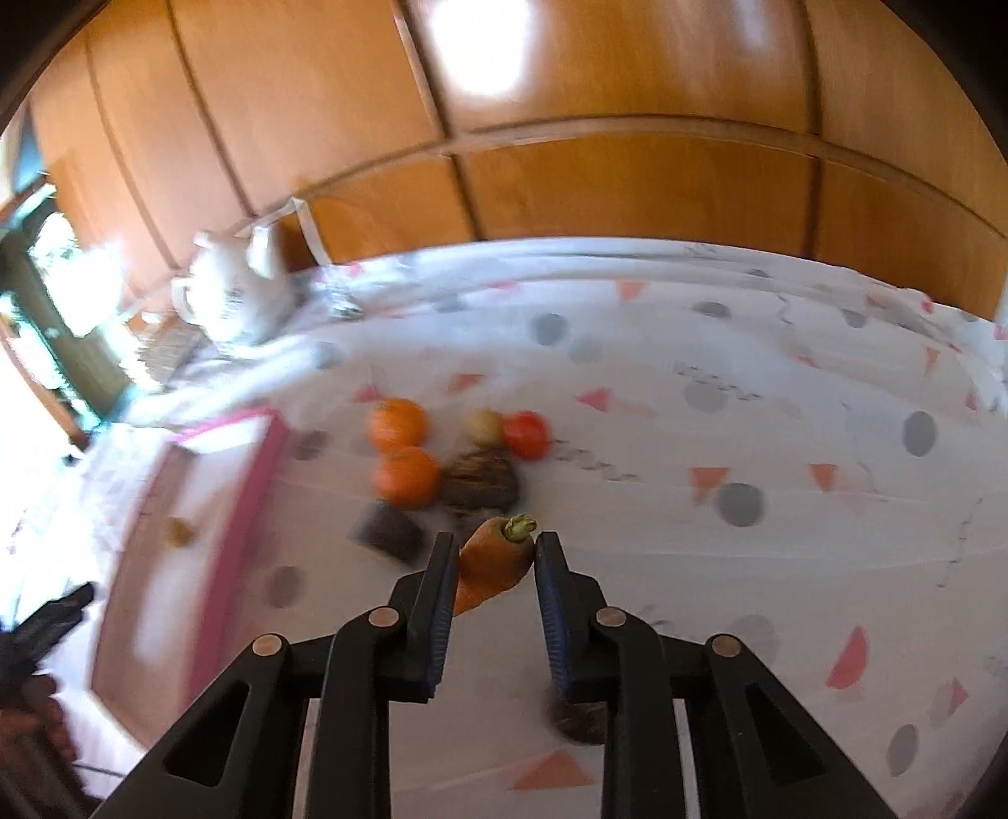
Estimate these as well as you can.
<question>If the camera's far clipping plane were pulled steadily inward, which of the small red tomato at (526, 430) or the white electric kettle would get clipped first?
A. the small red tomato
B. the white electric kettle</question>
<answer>B</answer>
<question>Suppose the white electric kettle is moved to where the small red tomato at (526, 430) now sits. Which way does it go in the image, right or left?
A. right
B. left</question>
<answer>A</answer>
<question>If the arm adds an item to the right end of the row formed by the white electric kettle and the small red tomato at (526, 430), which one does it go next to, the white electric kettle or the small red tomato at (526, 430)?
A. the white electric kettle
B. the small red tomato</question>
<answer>B</answer>
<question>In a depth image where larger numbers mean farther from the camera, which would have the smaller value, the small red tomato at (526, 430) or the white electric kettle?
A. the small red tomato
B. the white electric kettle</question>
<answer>A</answer>
